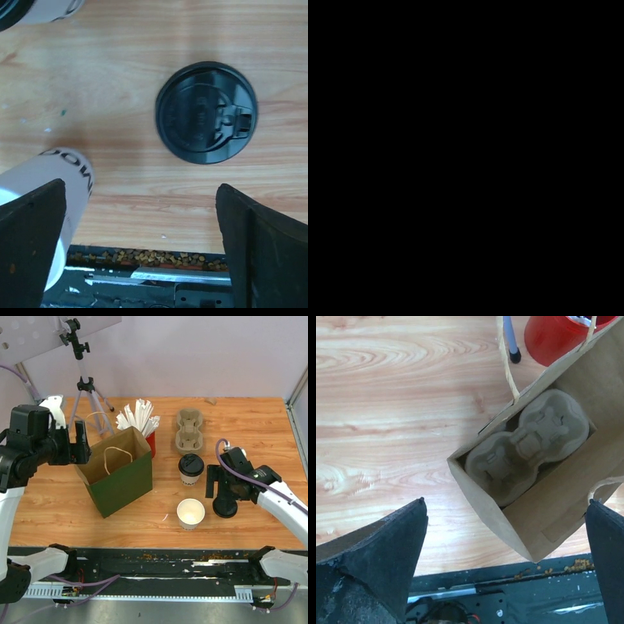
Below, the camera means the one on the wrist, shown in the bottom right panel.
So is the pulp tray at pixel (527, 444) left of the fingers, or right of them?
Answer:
right
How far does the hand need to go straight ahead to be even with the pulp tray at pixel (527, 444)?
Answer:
24.3 cm
